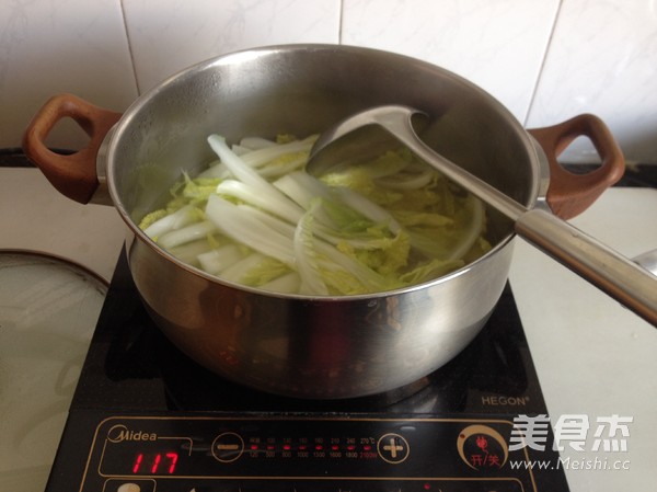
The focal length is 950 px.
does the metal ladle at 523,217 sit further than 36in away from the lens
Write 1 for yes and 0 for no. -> 0
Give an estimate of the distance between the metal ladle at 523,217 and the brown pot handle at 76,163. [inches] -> About 10.8in.
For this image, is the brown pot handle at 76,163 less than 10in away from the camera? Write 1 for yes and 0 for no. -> 0
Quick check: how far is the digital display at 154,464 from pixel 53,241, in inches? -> About 9.3in.
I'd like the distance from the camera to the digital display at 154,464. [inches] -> About 21.3in.
